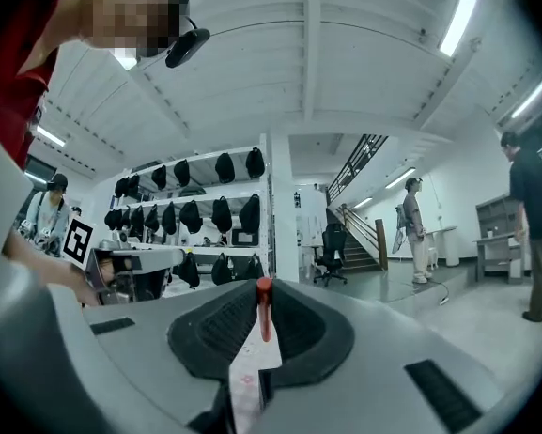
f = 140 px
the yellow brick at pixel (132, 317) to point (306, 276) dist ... not in view
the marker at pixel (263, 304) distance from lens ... 0.1 m
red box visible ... no
